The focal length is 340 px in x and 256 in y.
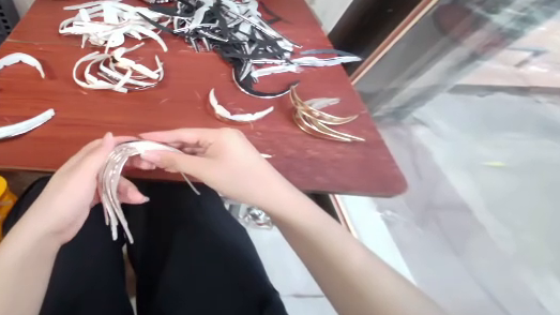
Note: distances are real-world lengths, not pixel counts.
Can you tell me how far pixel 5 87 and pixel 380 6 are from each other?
0.717 m

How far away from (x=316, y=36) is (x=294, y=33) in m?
0.039

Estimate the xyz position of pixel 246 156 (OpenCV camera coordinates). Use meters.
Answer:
(-0.026, 0.000, 0.305)

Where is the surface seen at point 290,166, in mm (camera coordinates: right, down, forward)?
(10, 12, 461)

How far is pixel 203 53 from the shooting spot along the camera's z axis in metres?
0.538

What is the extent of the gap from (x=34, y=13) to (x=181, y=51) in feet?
1.055

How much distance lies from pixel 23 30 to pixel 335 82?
0.552 m

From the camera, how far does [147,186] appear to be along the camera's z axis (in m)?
0.427

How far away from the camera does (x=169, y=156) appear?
304mm

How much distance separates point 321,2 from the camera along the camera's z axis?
2.610 ft

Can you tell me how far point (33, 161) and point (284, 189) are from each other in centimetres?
27.1

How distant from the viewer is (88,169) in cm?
27.2

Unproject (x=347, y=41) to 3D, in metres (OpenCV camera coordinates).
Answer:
(0.154, -0.333, 0.794)

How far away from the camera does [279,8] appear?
69.7cm

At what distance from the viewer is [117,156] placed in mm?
308

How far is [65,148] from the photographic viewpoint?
0.367 m

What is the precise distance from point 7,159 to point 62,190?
0.512ft

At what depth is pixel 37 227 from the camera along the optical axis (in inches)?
9.61
